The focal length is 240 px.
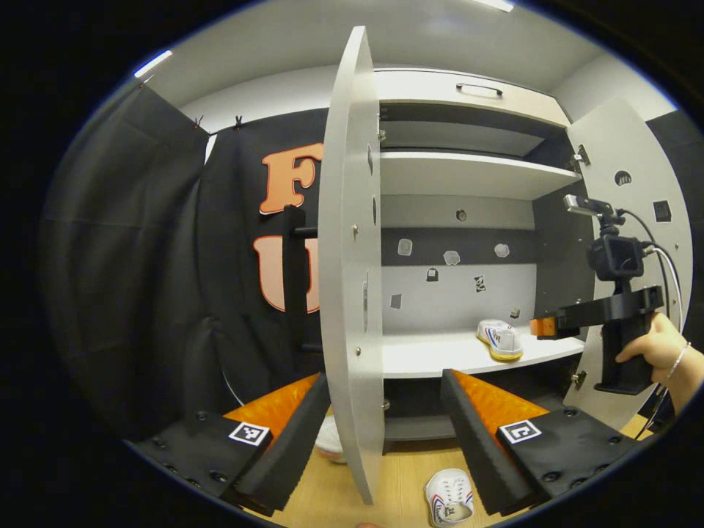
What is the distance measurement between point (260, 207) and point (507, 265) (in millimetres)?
918

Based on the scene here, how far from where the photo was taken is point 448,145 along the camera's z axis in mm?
561

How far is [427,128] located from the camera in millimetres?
481

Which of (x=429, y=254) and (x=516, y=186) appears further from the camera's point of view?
(x=429, y=254)

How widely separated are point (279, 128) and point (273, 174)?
0.886ft

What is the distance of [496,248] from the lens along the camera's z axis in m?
0.587

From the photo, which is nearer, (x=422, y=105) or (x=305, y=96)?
(x=422, y=105)

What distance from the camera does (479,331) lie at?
49.6 centimetres

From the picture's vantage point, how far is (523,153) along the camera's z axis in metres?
0.507

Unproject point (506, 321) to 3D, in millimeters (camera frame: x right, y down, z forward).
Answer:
(476, 208, 597)

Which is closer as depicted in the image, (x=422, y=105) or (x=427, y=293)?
(x=422, y=105)

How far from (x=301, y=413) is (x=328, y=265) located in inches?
3.81

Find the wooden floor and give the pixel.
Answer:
(400, 469)

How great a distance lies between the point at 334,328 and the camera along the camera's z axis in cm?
13.6

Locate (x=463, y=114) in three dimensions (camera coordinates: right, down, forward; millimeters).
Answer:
(236, -390, 383)

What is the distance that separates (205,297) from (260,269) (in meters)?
0.332

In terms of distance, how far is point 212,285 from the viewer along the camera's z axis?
908 mm

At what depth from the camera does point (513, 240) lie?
1.895ft
